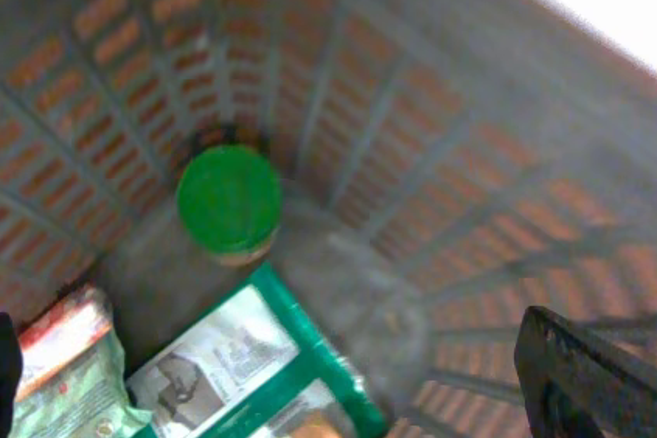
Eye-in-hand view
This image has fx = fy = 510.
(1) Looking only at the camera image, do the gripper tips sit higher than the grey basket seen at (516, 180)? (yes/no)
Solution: no
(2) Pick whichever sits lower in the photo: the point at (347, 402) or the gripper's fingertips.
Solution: the point at (347, 402)
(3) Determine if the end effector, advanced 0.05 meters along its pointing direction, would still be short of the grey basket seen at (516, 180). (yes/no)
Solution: yes
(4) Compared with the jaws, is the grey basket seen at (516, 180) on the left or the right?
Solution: right
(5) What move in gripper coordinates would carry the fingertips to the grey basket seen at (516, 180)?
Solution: 0.109 meters to the right, then 0.034 meters down, then 0.126 meters forward
